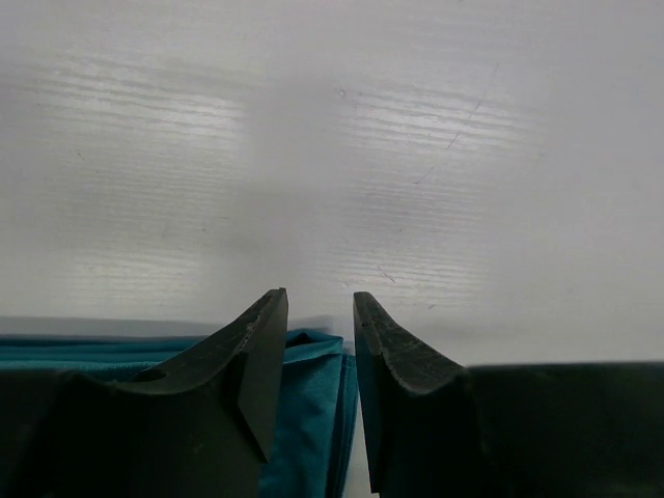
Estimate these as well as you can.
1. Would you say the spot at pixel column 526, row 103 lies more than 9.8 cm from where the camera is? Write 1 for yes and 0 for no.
1
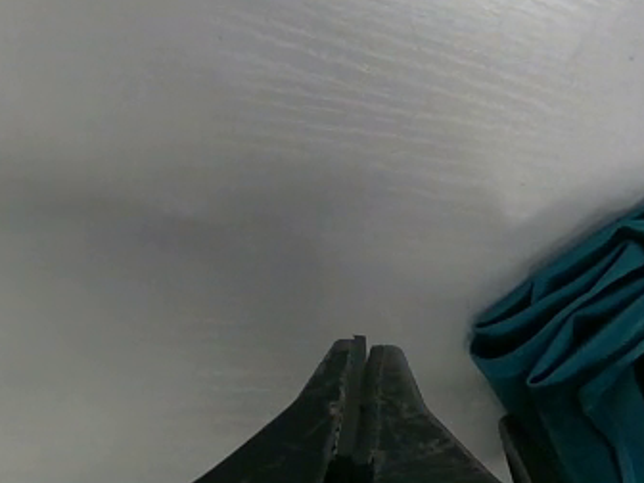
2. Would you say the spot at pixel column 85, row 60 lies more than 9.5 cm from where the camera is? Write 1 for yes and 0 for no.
1
